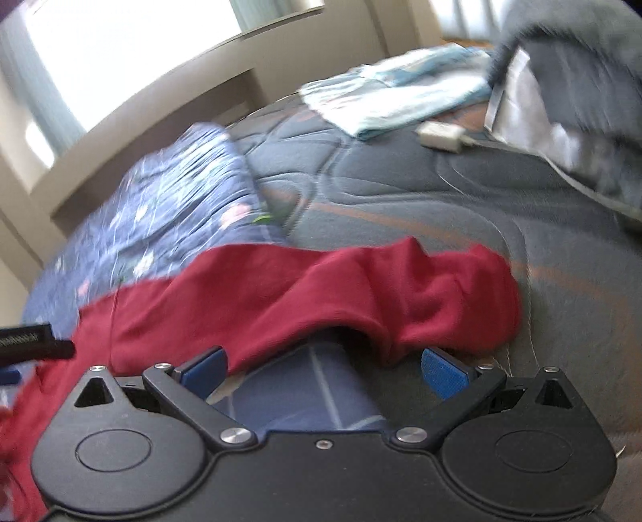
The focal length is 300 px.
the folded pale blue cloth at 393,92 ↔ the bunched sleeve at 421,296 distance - 54 centimetres
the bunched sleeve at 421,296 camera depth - 19 centimetres
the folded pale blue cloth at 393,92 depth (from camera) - 54 centimetres
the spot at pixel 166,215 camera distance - 45 centimetres
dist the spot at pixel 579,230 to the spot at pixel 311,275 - 25 centimetres
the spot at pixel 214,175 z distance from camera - 44 centimetres
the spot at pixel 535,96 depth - 25 centimetres
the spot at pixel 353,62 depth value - 133 centimetres
